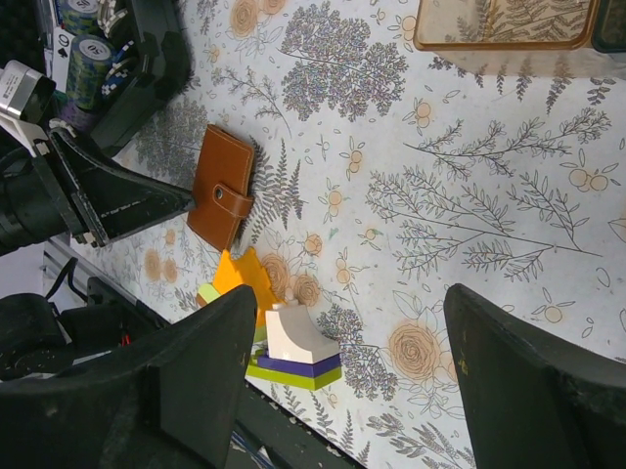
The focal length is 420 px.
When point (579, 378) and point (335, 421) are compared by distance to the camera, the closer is point (579, 378).
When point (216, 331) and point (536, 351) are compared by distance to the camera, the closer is point (536, 351).
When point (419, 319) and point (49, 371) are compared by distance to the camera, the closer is point (419, 319).
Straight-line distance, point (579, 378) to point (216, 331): 8.0 cm.
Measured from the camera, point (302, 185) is 35.2 cm away.
